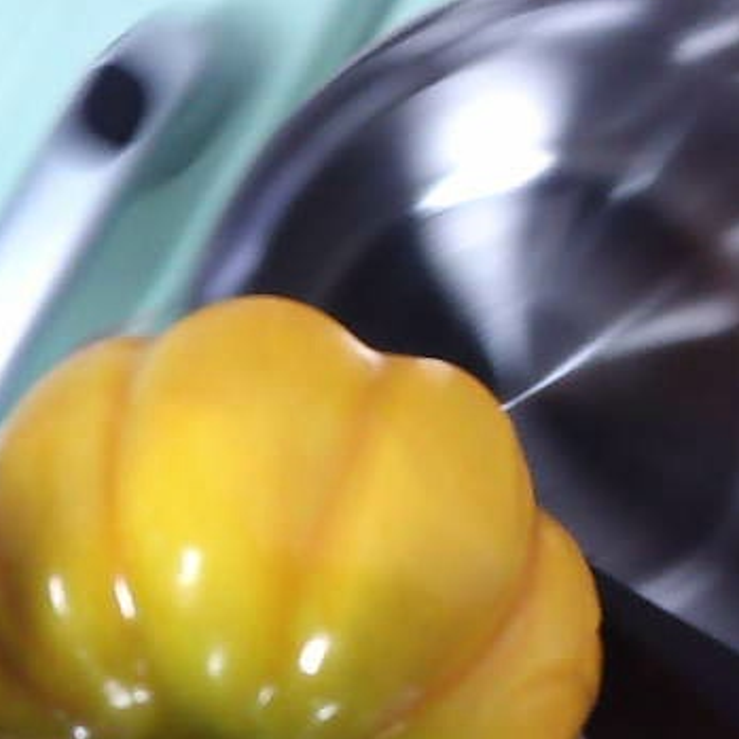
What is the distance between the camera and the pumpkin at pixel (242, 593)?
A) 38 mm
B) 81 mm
B
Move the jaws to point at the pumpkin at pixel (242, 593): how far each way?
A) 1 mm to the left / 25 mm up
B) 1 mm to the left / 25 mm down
A
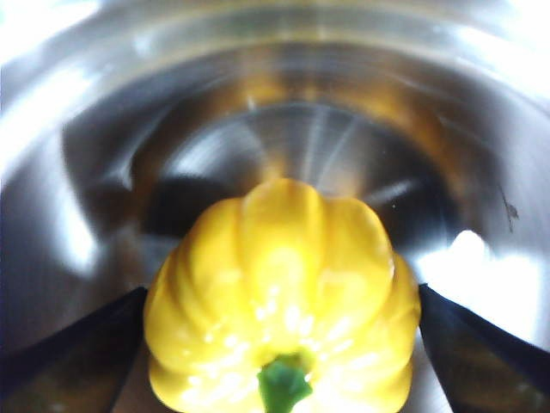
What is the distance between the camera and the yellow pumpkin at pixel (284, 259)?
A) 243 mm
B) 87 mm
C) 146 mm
B
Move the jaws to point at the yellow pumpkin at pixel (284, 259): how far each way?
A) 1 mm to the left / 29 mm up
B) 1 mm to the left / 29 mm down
A
